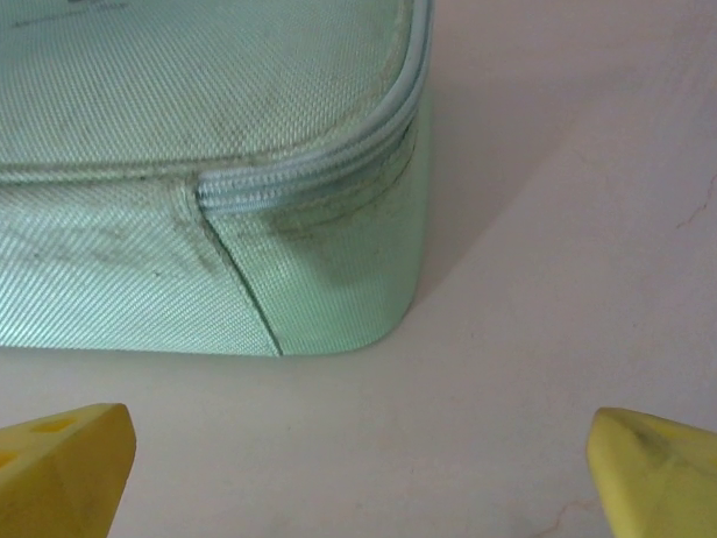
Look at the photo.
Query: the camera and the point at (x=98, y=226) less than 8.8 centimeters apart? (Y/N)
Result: N
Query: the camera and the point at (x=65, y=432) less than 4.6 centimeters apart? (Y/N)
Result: N
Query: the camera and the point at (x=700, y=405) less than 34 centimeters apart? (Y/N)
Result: Y
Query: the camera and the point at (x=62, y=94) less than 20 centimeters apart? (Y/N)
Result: Y
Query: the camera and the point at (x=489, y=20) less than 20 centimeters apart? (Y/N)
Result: N
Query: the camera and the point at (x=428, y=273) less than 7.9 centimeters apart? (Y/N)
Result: N
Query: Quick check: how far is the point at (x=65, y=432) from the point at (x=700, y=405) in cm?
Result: Looks like 17.2 centimeters.
